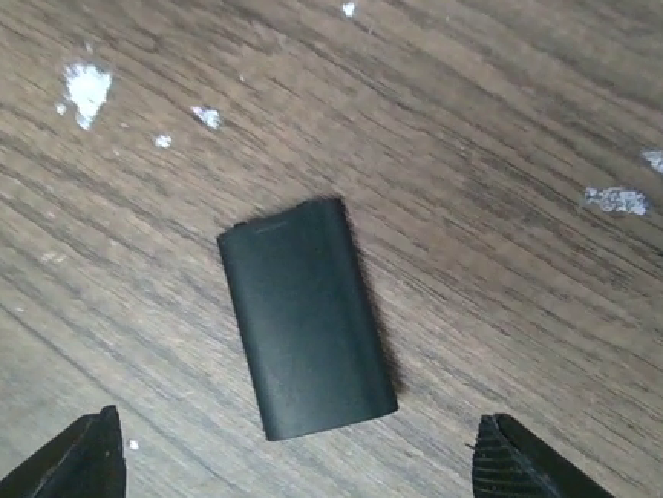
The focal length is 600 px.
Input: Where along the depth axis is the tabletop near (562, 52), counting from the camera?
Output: approximately 0.159 m
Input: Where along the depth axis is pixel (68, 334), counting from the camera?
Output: approximately 0.194 m
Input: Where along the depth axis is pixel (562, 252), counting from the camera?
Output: approximately 0.161 m
